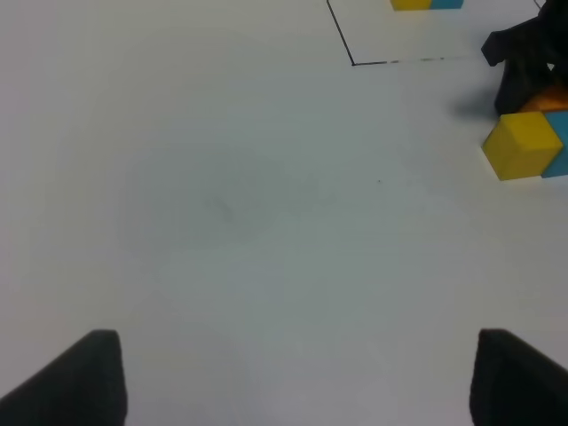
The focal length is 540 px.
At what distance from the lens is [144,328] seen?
0.359 m

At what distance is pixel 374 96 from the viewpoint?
0.505 m

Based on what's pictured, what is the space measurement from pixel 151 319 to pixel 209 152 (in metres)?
0.153

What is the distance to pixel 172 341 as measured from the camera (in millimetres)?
356

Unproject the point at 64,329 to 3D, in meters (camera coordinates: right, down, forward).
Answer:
(-0.146, 0.074, 0.353)

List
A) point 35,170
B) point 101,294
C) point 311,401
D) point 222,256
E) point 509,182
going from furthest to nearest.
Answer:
point 509,182 → point 35,170 → point 222,256 → point 101,294 → point 311,401

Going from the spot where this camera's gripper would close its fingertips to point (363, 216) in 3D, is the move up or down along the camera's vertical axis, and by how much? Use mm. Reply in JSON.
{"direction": "up", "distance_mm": 30}

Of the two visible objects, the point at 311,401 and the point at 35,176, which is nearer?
the point at 311,401

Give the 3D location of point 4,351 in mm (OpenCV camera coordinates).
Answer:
(-179, 85, 342)

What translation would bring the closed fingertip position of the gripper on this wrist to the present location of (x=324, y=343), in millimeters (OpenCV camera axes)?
(21, 56, 241)

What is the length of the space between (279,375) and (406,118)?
266 mm

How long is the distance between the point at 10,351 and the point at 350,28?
0.425 meters

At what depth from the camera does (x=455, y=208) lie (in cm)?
44.0

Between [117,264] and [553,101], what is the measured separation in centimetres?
37.2

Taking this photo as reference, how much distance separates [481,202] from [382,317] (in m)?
0.140

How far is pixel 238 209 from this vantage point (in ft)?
1.376

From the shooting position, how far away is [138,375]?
34.1cm

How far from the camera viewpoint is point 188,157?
1.456 ft

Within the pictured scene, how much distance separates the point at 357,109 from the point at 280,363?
24.8 cm

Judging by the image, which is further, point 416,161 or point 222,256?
point 416,161

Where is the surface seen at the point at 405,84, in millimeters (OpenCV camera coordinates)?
(111, -126, 518)

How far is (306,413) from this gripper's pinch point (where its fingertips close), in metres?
0.234

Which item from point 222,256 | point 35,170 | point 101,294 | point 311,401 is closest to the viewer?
point 311,401

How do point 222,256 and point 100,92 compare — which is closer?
point 222,256

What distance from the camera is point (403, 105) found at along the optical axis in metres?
0.502

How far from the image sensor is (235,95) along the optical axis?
48.9cm

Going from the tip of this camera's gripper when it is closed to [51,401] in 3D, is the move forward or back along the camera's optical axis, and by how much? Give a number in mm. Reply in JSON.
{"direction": "back", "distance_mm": 35}
